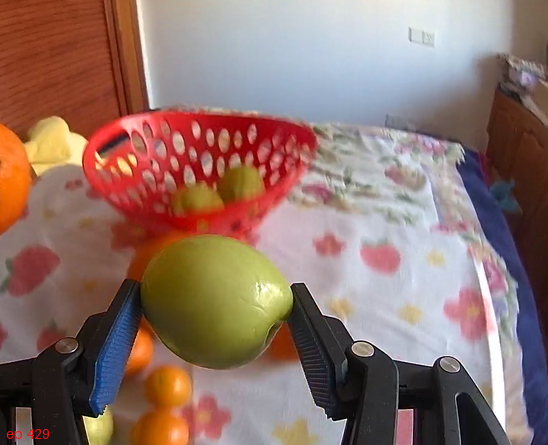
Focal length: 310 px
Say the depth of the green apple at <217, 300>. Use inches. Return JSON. {"result_in": 3.7}
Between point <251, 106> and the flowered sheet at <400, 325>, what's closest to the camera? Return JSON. {"result": "flowered sheet at <400, 325>"}
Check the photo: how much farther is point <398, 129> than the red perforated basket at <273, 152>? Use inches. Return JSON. {"result_in": 61.9}
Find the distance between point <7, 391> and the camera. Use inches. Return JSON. {"result_in": 1.9}
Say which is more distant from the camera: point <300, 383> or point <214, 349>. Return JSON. {"result": "point <300, 383>"}
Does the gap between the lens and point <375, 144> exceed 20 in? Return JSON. {"result": true}
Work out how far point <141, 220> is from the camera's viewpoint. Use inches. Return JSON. {"result_in": 9.5}
